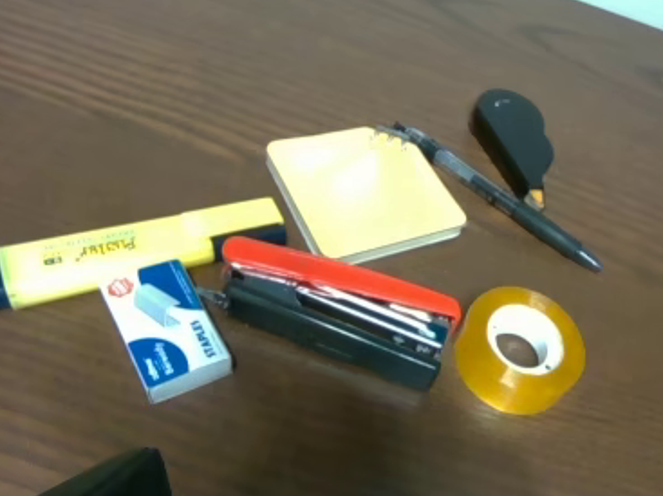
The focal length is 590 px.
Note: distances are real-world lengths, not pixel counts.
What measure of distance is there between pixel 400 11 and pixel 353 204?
9.19 inches

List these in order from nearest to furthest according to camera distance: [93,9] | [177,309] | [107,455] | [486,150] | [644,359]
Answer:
[107,455], [177,309], [644,359], [486,150], [93,9]

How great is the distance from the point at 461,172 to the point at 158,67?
183mm

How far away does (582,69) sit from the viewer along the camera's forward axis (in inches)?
17.67

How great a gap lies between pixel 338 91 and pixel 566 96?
17.4 cm

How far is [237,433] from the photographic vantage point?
8.72 inches

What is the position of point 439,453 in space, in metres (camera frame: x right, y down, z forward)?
(0.043, 0.081, 0.224)

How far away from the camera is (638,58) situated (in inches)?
18.87

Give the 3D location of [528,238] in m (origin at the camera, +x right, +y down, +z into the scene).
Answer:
(0.108, -0.005, 0.311)

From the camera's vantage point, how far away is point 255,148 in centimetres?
32.7

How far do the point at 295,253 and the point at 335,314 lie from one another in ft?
0.11

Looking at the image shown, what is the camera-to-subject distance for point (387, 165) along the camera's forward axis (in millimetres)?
314

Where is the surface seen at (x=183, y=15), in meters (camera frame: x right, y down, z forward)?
(-0.092, -0.148, 0.402)

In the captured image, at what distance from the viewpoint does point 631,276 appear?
0.30 metres

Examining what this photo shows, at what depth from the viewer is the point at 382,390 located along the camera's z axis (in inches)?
9.43

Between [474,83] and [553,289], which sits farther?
[474,83]

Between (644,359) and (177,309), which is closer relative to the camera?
(177,309)

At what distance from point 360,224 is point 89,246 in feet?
0.38

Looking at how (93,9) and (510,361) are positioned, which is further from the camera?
(93,9)

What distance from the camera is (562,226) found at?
32.2cm

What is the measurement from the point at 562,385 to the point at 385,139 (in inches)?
6.46

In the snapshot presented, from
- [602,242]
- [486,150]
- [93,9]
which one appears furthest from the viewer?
[93,9]

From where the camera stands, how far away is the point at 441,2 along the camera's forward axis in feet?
1.57
